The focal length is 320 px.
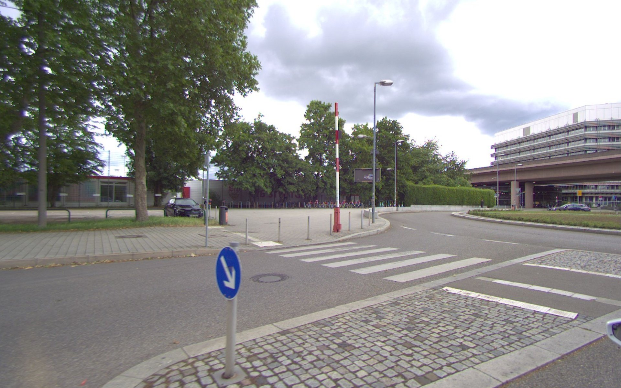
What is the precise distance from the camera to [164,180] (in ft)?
111

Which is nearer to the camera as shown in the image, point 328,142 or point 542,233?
point 542,233

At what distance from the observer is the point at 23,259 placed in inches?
294

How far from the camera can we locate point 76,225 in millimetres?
14292

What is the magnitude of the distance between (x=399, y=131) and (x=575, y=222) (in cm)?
4113

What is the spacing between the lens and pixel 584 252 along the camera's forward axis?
914cm

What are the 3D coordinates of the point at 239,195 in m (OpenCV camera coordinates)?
(-9.94, -0.18, 43.16)

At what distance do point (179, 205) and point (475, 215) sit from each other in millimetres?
20551

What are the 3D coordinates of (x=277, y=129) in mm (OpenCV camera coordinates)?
(-4236, -7767, 38578)

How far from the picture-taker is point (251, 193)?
41410 millimetres

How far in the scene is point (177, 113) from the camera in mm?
13987

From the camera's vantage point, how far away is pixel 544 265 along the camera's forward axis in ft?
22.8

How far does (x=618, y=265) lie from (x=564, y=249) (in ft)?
8.53

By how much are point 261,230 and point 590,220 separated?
1710 cm

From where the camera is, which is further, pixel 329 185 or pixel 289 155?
pixel 329 185

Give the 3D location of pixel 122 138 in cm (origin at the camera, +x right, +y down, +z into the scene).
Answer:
(-2224, -646, 3728)

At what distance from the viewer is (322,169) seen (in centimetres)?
4518

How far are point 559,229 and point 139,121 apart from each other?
71.0ft

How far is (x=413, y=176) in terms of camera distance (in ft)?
220

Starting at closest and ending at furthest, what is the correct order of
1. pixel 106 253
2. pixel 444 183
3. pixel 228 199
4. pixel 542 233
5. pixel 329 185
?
pixel 106 253, pixel 542 233, pixel 228 199, pixel 329 185, pixel 444 183

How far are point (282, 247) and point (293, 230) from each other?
4442 millimetres

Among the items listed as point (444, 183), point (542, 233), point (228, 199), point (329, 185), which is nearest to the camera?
point (542, 233)

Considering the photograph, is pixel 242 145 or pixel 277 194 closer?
pixel 242 145
